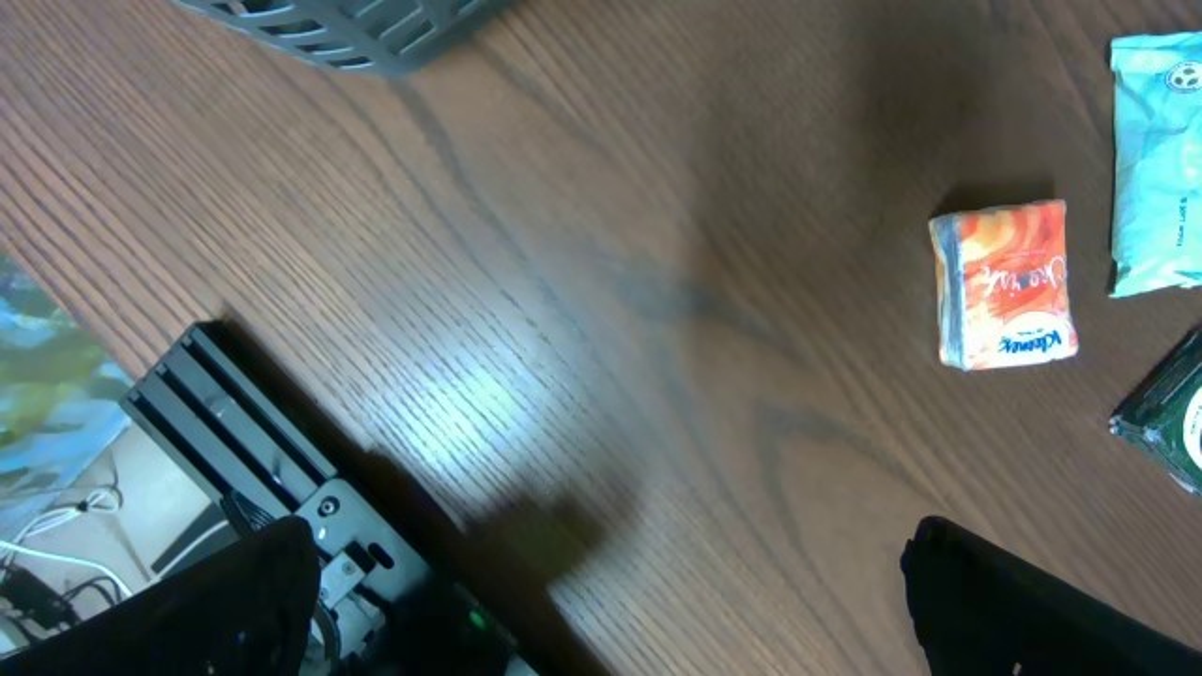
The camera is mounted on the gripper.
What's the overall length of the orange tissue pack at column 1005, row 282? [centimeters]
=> 7.3
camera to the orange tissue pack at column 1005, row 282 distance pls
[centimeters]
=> 27.0
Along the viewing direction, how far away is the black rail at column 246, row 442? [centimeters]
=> 30.9
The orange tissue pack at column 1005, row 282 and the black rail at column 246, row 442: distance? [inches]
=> 14.6
